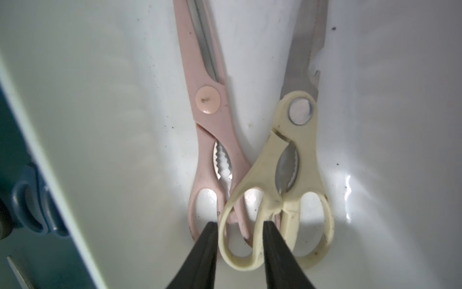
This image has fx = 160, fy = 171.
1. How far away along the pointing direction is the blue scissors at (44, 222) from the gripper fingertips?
about 4.9 cm
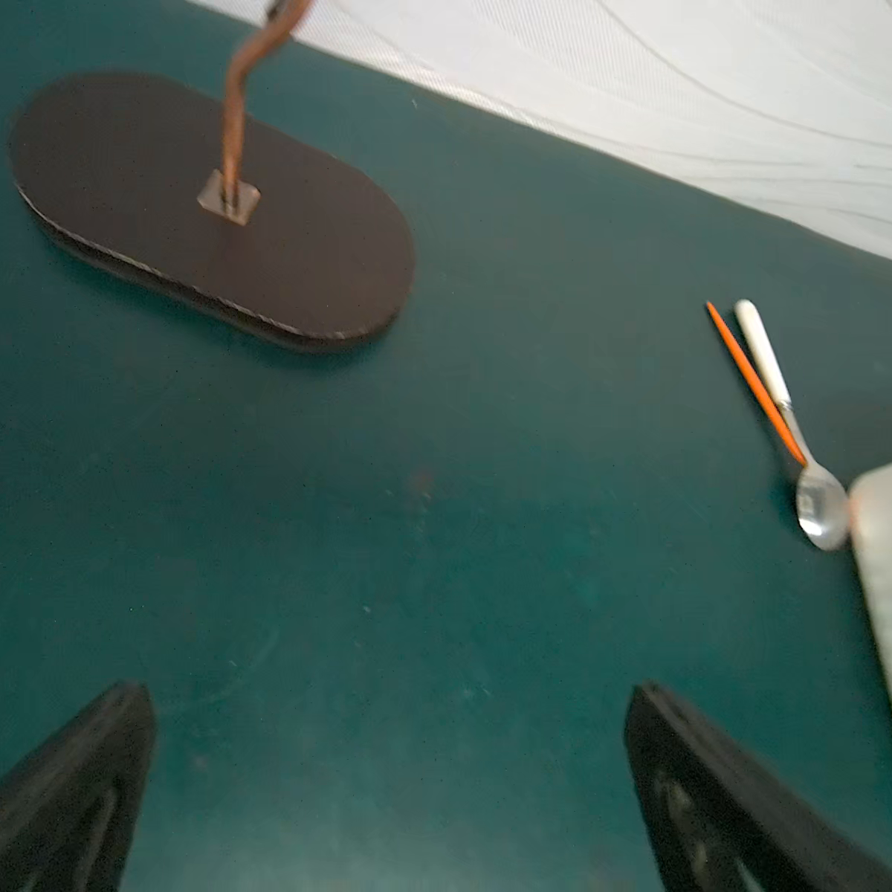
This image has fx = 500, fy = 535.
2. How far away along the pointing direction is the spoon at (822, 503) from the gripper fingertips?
about 21.6 cm
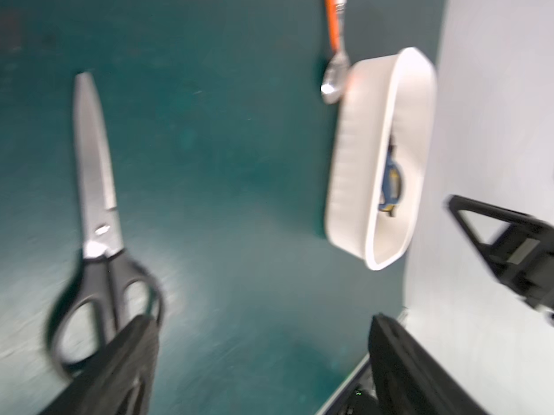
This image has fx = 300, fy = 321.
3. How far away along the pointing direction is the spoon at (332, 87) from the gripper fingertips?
about 26.8 cm
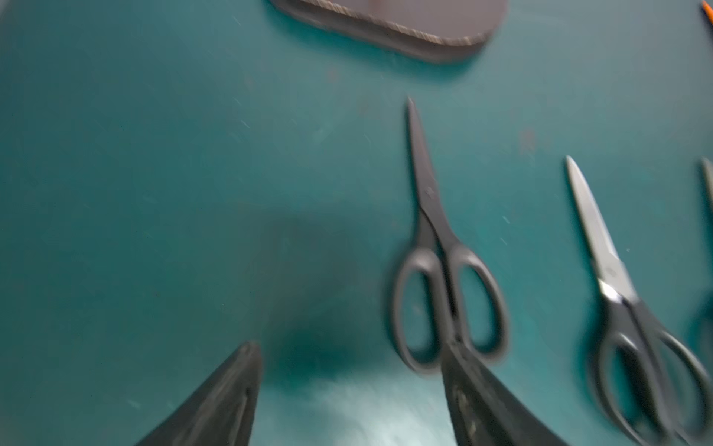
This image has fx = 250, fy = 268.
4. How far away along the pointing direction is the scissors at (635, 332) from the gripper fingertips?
about 4.3 cm
